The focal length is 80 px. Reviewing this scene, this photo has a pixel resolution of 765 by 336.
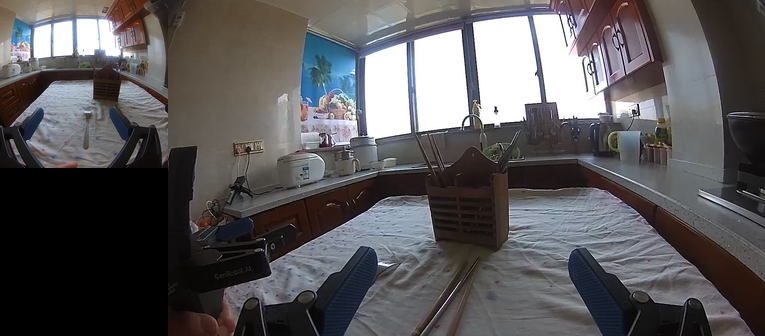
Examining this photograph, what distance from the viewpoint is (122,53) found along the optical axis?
77.82 inches

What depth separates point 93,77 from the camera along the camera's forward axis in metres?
0.405

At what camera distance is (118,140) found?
0.570 feet

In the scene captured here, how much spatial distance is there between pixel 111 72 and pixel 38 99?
44.7 cm

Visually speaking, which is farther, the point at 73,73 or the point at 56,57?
the point at 56,57

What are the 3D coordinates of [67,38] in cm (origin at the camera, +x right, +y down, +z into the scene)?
(-43.7, -126.3, 193.4)

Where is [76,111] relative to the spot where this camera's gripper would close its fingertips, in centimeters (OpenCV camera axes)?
(-1.5, 7.9, 19.4)

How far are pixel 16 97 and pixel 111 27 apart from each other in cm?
237.8

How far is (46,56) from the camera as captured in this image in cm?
203.3

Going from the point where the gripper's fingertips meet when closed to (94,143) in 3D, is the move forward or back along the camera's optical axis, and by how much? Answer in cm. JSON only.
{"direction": "forward", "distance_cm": 4.4}

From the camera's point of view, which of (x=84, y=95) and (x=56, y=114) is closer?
(x=56, y=114)

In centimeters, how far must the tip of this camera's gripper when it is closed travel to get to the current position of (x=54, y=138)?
14.7

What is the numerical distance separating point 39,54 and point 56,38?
2.310 ft

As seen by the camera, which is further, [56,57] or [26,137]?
[56,57]

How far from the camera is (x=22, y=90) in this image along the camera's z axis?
2.871ft

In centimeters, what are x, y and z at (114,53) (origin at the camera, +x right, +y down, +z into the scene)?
(86.3, -84.2, 201.7)

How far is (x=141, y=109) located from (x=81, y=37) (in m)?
2.162

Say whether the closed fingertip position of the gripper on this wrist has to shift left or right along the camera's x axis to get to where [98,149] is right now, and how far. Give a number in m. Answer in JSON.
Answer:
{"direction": "right", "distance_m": 0.056}

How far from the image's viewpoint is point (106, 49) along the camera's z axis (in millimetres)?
2001

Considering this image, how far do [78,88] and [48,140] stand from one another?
46.0 centimetres

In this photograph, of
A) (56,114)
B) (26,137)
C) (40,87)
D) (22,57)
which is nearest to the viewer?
(26,137)

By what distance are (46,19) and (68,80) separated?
2019mm

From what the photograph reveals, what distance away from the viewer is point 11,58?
1.050 m

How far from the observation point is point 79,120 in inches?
10.43

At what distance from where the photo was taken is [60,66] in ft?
6.264

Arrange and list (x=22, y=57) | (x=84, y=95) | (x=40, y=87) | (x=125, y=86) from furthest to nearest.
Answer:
(x=22, y=57), (x=40, y=87), (x=125, y=86), (x=84, y=95)

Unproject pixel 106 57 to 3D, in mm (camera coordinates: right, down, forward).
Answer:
(522, -601, 1723)
